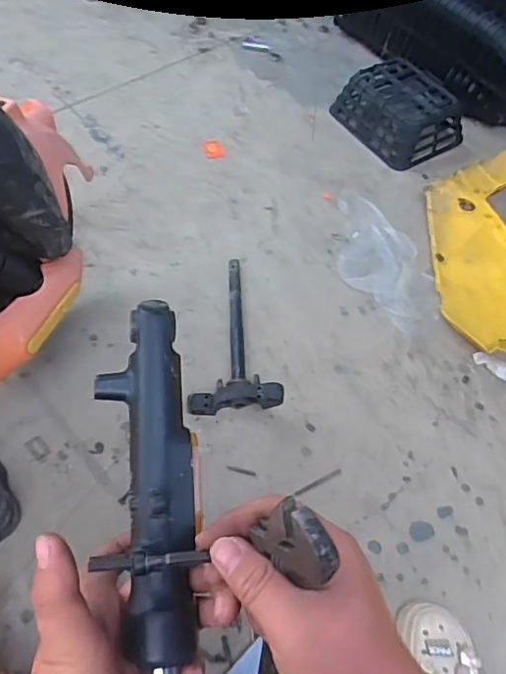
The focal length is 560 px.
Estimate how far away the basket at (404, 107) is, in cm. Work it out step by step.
Opposite edges: (356, 72), (446, 151)
True span ≈ 32.7 cm
Span in pixels = √((446 - 356)² + (151 - 72)²) = 120 px
Depth = focal length · true span / span in pixels = 560 · 32.7 / 120 = 152.6 cm
